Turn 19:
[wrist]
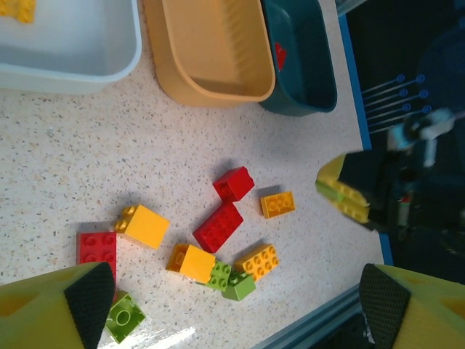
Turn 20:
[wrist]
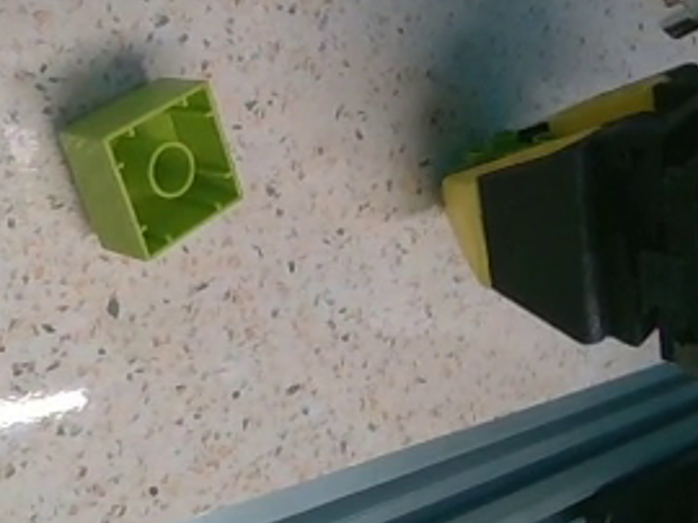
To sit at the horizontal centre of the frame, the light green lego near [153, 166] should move right.
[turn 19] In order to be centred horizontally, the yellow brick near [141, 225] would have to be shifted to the right.
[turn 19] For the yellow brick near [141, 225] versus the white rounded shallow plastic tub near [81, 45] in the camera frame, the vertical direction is down.
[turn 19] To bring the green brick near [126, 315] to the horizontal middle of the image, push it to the right.
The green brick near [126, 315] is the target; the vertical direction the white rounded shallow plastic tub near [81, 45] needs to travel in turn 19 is down.
